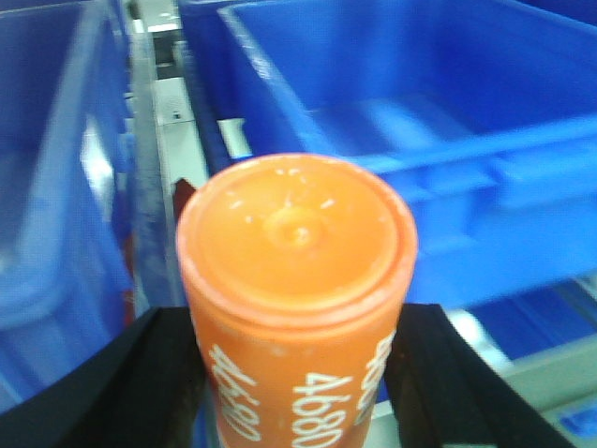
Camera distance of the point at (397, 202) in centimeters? roughly 9.4 centimetres
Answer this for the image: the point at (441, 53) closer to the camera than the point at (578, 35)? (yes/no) no
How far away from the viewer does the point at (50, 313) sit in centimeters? roughly 22.4 centimetres
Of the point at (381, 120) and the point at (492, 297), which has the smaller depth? the point at (492, 297)
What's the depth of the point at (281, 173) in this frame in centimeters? roughly 9.8 centimetres
